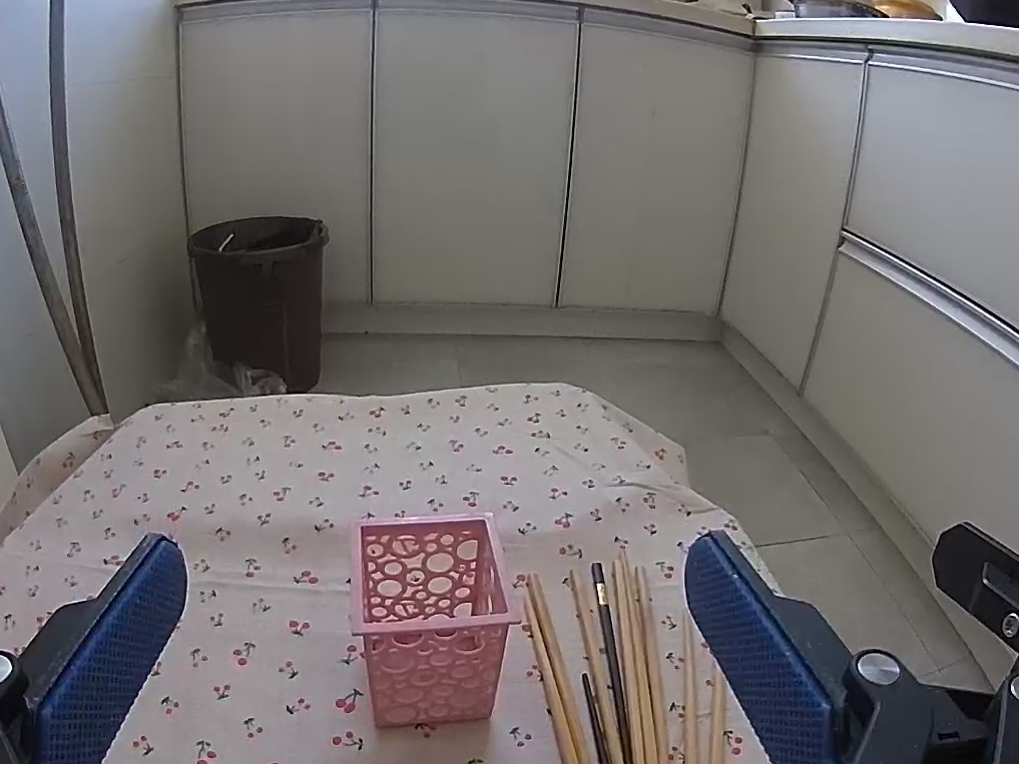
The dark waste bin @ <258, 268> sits 0.978 meters from the camera.
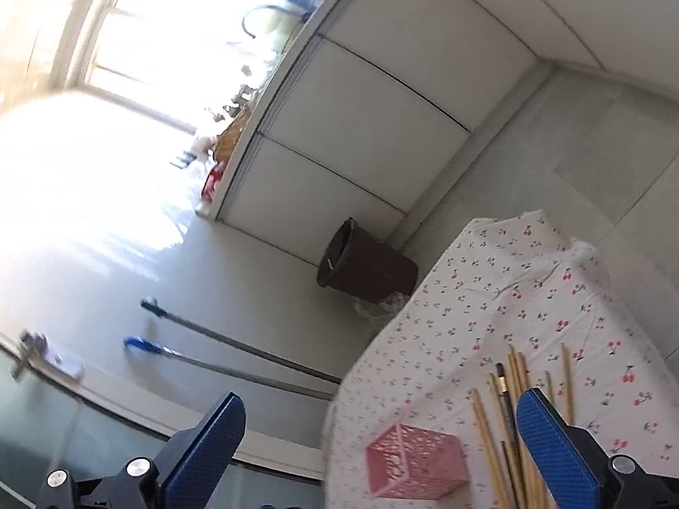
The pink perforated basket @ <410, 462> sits 0.348 meters from the camera.
